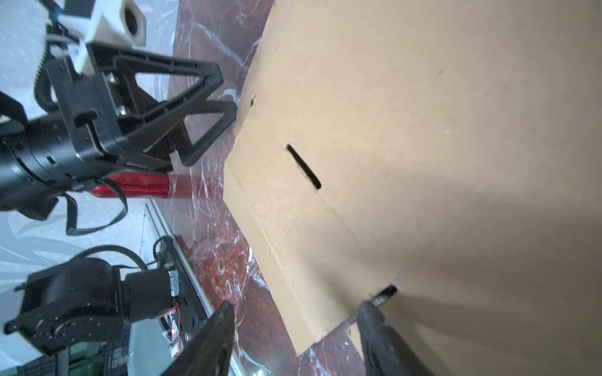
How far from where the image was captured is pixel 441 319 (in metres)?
0.088

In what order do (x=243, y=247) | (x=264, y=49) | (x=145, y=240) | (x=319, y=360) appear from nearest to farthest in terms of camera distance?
(x=319, y=360) < (x=264, y=49) < (x=243, y=247) < (x=145, y=240)

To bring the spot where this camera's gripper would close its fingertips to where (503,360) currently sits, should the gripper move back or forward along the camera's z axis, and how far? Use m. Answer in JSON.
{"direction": "back", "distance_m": 0.018}

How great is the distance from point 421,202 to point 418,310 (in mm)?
45

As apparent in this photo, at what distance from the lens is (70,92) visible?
0.442 ft

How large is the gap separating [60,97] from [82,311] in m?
0.218

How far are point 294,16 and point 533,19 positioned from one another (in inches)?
5.09

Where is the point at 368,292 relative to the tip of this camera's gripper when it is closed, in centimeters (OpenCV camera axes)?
(4.0, -0.1, 1.6)

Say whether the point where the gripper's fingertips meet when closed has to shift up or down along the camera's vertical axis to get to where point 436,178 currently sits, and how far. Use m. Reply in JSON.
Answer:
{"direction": "up", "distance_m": 0.055}

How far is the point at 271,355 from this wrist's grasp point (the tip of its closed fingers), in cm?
11.3

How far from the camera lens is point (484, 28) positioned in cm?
7.7

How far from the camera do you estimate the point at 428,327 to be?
0.091 meters

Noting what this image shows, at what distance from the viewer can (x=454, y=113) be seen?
8.1cm

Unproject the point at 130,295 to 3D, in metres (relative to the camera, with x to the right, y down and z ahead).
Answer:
(-0.211, 0.128, 0.276)

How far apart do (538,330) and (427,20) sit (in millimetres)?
115

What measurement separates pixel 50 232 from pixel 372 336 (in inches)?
27.19

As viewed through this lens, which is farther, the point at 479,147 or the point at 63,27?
the point at 63,27

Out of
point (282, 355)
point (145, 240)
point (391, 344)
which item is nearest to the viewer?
point (391, 344)

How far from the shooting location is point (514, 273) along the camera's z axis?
73mm

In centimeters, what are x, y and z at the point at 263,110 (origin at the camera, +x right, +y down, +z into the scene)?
(-2.5, -6.2, 17.8)

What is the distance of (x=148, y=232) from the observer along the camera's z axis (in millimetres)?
512

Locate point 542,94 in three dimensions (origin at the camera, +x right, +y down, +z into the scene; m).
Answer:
(0.079, -0.028, 0.067)

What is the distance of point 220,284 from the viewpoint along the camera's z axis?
244 millimetres

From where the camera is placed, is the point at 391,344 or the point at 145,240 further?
the point at 145,240

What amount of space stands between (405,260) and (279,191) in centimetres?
9.1

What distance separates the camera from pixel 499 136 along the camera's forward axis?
2.87 inches

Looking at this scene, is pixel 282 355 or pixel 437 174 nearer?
pixel 437 174
